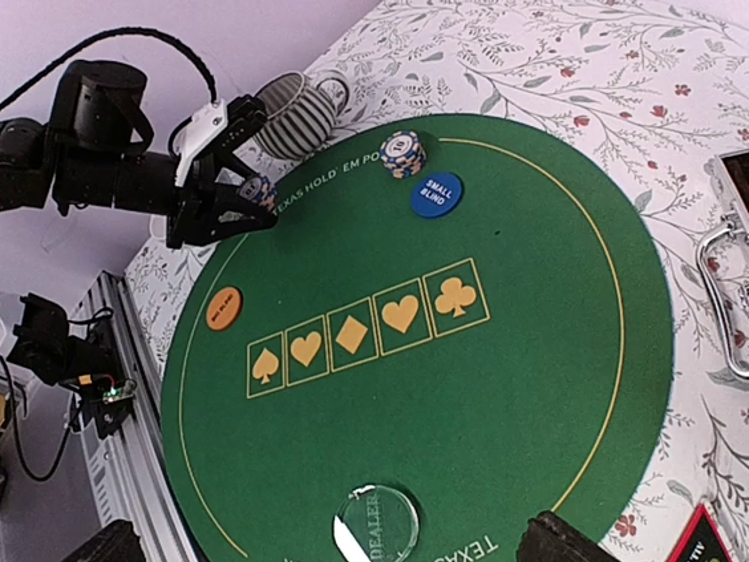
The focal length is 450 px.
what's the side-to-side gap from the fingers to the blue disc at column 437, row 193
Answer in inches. 3.8 in right.
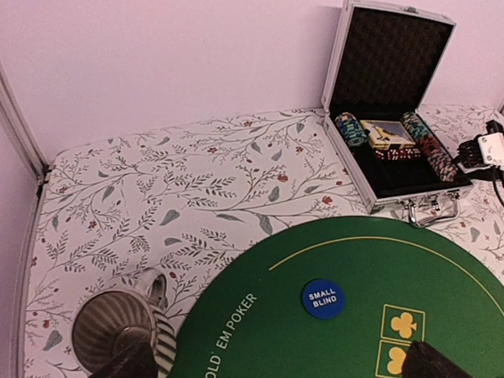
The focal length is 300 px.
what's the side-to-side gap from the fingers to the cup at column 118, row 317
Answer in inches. 6.4 in left.
